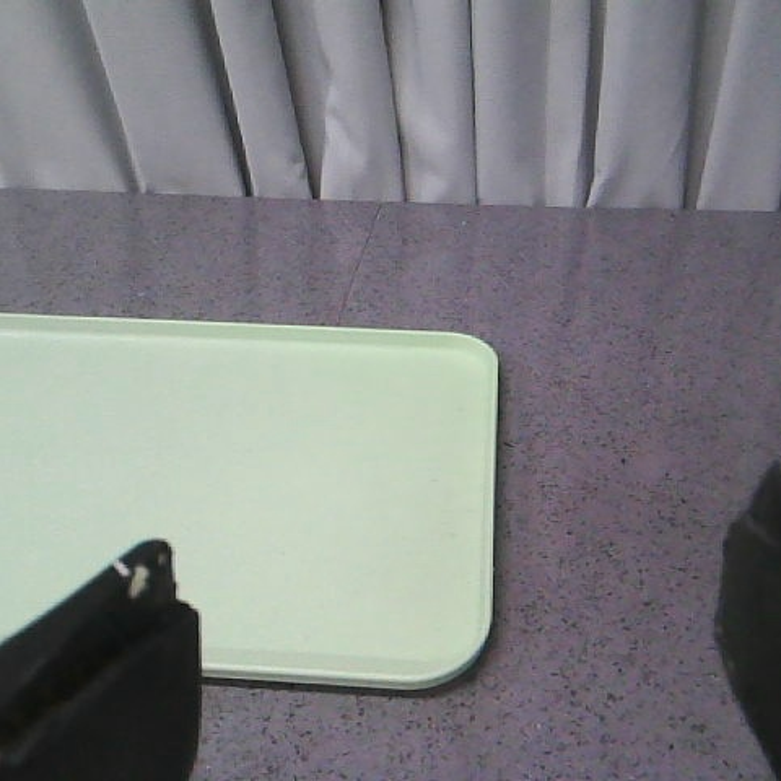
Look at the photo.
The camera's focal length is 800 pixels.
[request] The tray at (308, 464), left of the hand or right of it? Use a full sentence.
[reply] Aligning the TCP with the tray at (308, 464) requires a shift to the left.
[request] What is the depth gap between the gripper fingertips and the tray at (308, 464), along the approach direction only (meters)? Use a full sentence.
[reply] To be level with the tray at (308, 464), the gripper must still advance 0.295 m.
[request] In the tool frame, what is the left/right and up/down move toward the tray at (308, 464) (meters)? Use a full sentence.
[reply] In the gripper's frame, pointing the fingers straight at the tray at (308, 464) calls for a shift of 0.075 m left and 0.131 m down.
